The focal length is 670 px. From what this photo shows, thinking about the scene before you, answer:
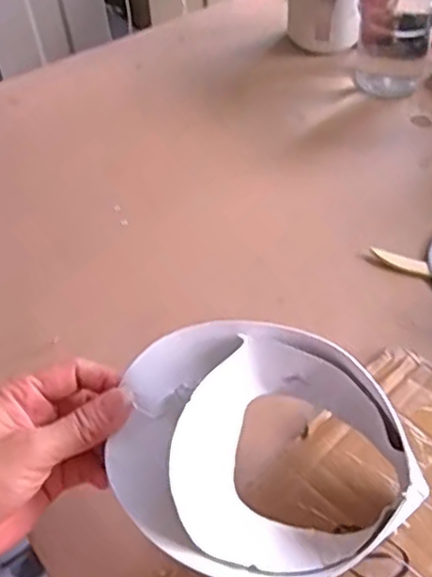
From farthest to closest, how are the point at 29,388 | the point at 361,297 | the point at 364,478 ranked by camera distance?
the point at 361,297 → the point at 364,478 → the point at 29,388

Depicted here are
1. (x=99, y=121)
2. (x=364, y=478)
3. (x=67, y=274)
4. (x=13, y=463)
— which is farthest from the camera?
(x=99, y=121)

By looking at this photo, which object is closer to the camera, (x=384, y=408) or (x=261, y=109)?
(x=384, y=408)

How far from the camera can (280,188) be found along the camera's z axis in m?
0.56

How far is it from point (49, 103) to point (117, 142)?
4.29 inches

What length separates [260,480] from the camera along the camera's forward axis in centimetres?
39.8

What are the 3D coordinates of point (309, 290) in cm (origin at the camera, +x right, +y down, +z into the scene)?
(6.9, 0.2, 48.9)

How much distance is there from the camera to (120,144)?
1.954 feet

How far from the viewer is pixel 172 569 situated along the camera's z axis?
0.36 metres

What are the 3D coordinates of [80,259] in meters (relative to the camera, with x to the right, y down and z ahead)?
(-0.111, -0.023, 0.555)

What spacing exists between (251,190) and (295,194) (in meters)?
0.04

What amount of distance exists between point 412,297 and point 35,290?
297 millimetres

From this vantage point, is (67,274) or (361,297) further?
(67,274)

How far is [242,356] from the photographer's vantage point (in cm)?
33.3

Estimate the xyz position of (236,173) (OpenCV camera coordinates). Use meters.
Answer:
(0.018, -0.098, 0.575)

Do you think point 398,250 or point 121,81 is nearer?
point 398,250

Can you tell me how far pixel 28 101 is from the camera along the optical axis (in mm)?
667

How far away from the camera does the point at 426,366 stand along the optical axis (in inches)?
17.45

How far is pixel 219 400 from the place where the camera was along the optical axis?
33.1cm

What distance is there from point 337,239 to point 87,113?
26.9cm

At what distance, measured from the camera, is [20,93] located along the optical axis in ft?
2.22

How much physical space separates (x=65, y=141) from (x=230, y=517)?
0.40 metres

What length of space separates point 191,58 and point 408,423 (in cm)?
47.1
